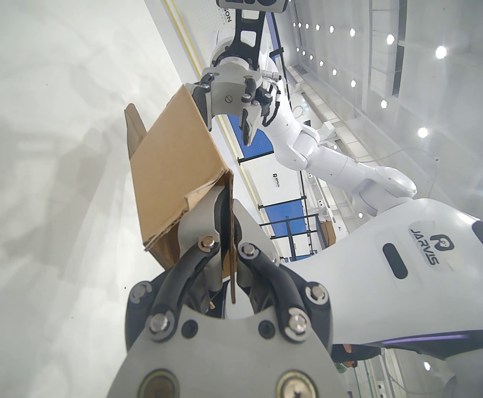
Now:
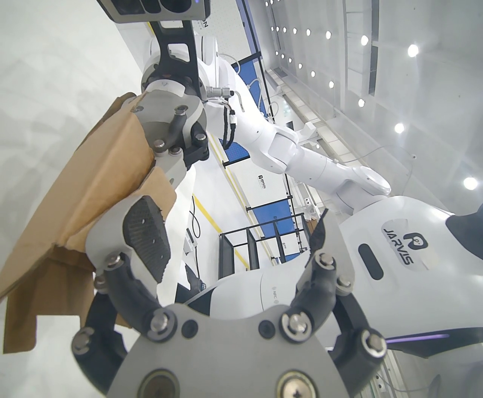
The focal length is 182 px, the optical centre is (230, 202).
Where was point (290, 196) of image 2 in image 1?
[304, 197]
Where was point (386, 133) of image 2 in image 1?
[409, 136]
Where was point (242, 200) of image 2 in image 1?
[255, 197]
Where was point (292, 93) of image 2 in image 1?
[311, 91]
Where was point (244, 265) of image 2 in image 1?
hidden
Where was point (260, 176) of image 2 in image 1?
[274, 174]
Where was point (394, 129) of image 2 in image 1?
[417, 133]
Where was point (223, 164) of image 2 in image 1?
[238, 161]
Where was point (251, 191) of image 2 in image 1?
[264, 189]
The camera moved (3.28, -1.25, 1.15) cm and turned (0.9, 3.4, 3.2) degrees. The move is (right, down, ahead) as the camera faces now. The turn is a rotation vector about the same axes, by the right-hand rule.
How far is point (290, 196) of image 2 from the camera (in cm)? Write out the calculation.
Same point in image 1: (304, 197)
Lens distortion: small
With the camera's turn undone = (304, 197) rotated by (-0.9, -3.4, -3.2) degrees = (291, 196)
Shift in x = 291 - 290 = 1 px, too small to triangulate
Depth ≈ 382.5 cm
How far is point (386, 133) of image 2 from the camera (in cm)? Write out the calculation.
Same point in image 1: (409, 136)
Lens distortion: too large to triangulate
Depth ≈ 376.7 cm
